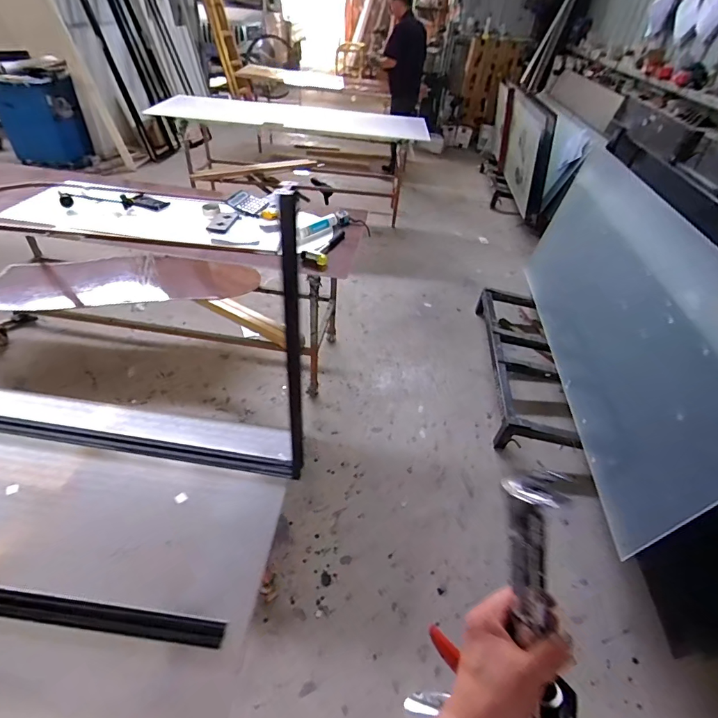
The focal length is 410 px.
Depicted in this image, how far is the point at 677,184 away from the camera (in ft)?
7.162

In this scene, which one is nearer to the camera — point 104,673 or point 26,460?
point 104,673

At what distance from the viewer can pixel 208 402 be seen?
2.201 m

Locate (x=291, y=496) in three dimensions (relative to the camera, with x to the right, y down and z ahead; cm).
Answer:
(-28.6, 58.5, 176.7)

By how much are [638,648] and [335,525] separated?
111.9cm

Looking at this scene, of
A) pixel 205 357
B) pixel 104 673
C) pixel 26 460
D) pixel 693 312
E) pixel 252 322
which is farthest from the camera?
pixel 205 357

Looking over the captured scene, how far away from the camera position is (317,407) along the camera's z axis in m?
2.273

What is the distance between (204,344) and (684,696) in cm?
243.2

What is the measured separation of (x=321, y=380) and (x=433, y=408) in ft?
2.103

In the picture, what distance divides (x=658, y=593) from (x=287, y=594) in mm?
1297

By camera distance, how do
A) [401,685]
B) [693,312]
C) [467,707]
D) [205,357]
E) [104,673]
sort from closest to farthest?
[467,707]
[104,673]
[401,685]
[693,312]
[205,357]

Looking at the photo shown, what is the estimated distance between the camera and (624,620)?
1457mm

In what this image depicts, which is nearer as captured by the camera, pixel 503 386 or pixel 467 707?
pixel 467 707

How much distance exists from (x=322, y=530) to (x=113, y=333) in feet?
5.432

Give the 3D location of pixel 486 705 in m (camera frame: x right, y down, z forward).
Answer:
(0.104, 0.281, 0.337)

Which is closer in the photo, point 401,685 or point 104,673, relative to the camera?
point 104,673

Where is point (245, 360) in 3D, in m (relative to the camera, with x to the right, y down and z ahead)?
(-0.643, 0.010, 2.359)

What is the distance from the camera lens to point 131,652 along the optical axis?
646mm

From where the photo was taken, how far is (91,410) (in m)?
0.971

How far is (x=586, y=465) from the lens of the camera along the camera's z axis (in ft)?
6.277

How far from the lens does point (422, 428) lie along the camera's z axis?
7.080ft

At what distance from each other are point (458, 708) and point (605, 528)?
1.751 metres

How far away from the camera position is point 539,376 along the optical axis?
7.443 feet
